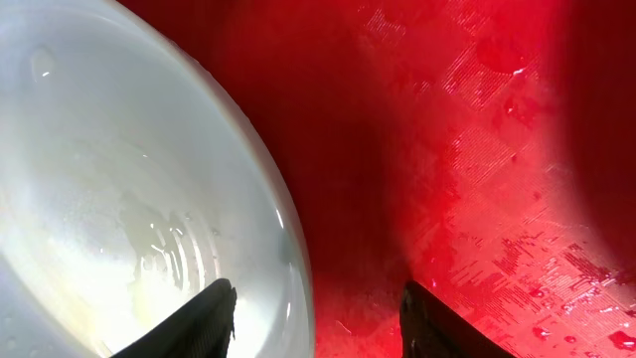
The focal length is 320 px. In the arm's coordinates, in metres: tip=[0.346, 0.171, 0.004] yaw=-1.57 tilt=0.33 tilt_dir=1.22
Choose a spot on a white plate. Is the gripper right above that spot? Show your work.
White plate: at (146, 207)
Spot straight below the gripper: (323, 277)
Offset right in the image ≈ -0.063 m
Offset up in the image ≈ 0.018 m
Image right, in the arm's axes = (cos(yaw), sin(yaw)) = (cos(-1.57), sin(-1.57)) = (0.001, -1.000)
Image up, in the arm's axes = (-sin(yaw), cos(yaw)) = (1.000, 0.001)
Move = offset right · image right + offset up · image up = -0.063 · (0.001, -1.000) + 0.018 · (1.000, 0.001) = (0.018, 0.063) m
Goal = tip + move = (0.346, 0.171) + (0.018, 0.063) = (0.364, 0.234) m
Distance to move = √(0.018² + 0.063²) = 0.066 m
Lined up (within 0.02 m)? 0.066 ≥ 0.02, so no
